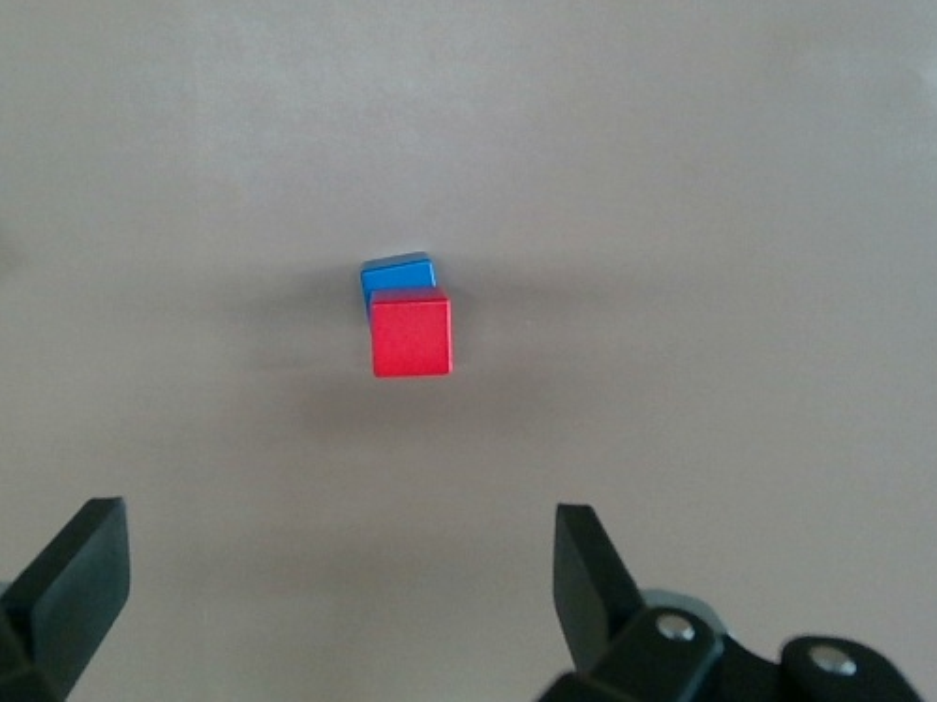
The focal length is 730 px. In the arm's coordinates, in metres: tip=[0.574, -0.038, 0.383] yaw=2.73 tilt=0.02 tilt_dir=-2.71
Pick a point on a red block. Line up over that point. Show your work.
Red block: pixel (410, 318)
Where the gripper would land: (367, 294)
Error right in the image ≈ 0.027 m
Error up in the image ≈ -0.009 m
Image right, in the arm's axes = (cos(yaw), sin(yaw)) = (cos(2.73), sin(2.73)) = (-0.916, 0.400)
Image up, in the arm's axes = (-sin(yaw), cos(yaw)) = (-0.400, -0.916)
Move = error right × image right + error up × image up = 0.027 × (-0.916, 0.400) + (-0.009) × (-0.400, -0.916) = (-0.021, 0.019) m
Goal = tip + move = (0.574, -0.038) + (-0.021, 0.019) = (0.553, -0.019) m
Distance to move = √((-0.021)² + 0.019²) = 0.028 m
Lined up before moving (within 0.02 m)? 0.028 ≥ 0.02, so no
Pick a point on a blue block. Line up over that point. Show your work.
Blue block: pixel (404, 271)
Where the gripper would land: (367, 294)
Error right in the image ≈ 0.025 m
Error up in the image ≈ 0.014 m
Image right, in the arm's axes = (cos(yaw), sin(yaw)) = (cos(2.73), sin(2.73)) = (-0.916, 0.400)
Image up, in the arm's axes = (-sin(yaw), cos(yaw)) = (-0.400, -0.916)
Move = error right × image right + error up × image up = 0.025 × (-0.916, 0.400) + 0.014 × (-0.400, -0.916) = (-0.029, -0.003) m
Goal = tip + move = (0.574, -0.038) + (-0.029, -0.003) = (0.545, -0.041) m
Distance to move = √((-0.029)² + (-0.003)²) = 0.029 m
Lined up before moving (within 0.02 m)? 0.029 ≥ 0.02, so no
